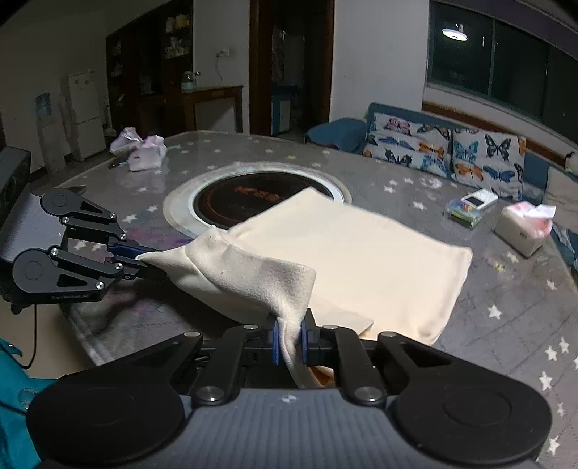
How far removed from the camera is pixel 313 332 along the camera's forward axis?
0.333 feet

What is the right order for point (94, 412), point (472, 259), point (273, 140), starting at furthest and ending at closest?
point (273, 140), point (472, 259), point (94, 412)

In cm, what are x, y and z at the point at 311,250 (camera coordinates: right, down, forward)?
(2.7, 1.9, 31.5)

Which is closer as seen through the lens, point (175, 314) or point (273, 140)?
point (175, 314)

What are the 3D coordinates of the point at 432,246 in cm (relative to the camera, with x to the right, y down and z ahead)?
(19.1, 1.4, 32.2)

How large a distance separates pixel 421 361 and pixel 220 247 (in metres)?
0.152

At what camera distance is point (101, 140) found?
3.340 m

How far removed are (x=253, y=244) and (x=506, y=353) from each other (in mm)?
315

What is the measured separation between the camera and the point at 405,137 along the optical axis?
170.3 centimetres

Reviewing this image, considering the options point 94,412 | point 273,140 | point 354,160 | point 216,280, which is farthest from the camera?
point 273,140

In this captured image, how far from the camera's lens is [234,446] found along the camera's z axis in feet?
0.122

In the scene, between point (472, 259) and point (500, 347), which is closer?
point (500, 347)

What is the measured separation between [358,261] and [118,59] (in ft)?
15.993

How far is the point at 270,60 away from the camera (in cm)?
240.7

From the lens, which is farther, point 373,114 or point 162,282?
point 373,114

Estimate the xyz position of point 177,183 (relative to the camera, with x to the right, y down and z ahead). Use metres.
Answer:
(-0.222, -0.104, 0.499)

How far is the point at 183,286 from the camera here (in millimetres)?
196

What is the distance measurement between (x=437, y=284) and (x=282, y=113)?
354.3cm

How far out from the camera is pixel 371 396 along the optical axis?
52 millimetres

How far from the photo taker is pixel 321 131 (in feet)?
4.946

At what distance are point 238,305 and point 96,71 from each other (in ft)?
16.302

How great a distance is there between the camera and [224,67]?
7.848ft

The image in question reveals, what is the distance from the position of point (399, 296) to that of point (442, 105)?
2.317 metres
